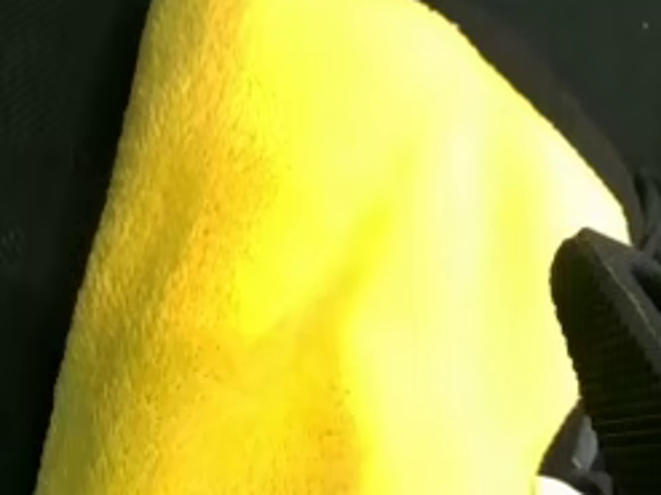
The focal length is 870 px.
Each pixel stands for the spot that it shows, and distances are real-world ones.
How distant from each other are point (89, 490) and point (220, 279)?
0.146 feet

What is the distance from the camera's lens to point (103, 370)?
15.4 centimetres

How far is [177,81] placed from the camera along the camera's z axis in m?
0.169

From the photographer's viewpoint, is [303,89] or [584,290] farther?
[303,89]

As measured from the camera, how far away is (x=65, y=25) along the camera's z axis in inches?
7.28

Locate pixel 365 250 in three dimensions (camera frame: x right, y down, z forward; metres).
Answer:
(0.006, 0.001, 0.168)

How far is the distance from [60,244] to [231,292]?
46 mm

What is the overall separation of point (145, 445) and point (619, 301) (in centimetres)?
8.0

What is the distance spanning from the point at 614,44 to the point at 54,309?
0.254m

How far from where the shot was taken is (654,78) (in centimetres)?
37.2

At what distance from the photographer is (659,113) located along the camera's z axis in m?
0.373

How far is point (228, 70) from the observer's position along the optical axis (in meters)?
0.167

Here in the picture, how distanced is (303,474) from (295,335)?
0.025 metres

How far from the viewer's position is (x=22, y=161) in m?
0.174

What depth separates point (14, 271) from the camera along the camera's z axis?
170 millimetres

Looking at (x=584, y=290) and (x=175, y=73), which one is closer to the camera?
(x=584, y=290)

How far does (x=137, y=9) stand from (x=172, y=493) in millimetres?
114

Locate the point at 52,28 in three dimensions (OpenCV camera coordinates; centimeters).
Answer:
(-6.1, -4.8, 18.2)

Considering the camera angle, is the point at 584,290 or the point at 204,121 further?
the point at 204,121

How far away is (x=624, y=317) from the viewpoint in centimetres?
10.9

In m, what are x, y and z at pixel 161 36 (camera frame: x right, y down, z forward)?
(-0.035, -0.044, 0.177)
